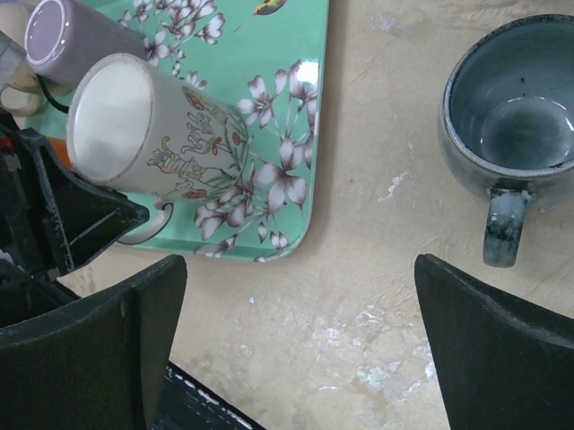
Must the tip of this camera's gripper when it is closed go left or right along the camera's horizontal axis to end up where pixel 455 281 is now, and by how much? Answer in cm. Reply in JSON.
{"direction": "right", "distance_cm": 4.3}

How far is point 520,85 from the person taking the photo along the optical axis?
0.242 meters

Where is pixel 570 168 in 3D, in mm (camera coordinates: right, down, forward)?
(128, -21, 169)

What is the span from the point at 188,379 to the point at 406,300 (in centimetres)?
22.9

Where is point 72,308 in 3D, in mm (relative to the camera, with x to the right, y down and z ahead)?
(-50, 22, 92)

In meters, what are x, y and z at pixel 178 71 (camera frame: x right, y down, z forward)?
(-0.116, -0.153, 0.422)

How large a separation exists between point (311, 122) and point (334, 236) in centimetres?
9.9

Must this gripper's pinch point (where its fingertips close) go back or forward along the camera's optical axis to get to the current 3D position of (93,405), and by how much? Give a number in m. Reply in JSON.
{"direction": "back", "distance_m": 0.064}

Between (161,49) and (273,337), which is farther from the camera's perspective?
(161,49)

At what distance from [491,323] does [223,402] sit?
1.065 ft

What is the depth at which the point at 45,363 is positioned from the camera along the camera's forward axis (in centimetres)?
7.0

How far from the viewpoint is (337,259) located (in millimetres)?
315

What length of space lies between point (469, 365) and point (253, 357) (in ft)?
0.898

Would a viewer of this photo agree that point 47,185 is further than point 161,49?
No

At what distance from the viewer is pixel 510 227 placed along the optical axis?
0.605ft

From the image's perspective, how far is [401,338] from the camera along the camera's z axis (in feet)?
0.928

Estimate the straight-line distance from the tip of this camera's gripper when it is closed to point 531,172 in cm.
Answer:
11.8

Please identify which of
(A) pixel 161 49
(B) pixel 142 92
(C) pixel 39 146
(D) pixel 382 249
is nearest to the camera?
(C) pixel 39 146

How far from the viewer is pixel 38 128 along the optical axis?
0.549m

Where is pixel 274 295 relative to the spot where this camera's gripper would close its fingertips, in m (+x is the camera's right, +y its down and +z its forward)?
(-0.015, 0.053, 0.191)

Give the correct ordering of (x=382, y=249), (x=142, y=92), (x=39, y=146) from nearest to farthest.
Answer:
(x=39, y=146) < (x=142, y=92) < (x=382, y=249)

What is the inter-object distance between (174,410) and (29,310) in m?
0.251

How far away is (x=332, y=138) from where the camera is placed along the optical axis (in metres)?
0.328

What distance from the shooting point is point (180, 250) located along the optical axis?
0.379 m

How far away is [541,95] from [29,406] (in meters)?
0.291

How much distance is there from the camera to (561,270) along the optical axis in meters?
0.237
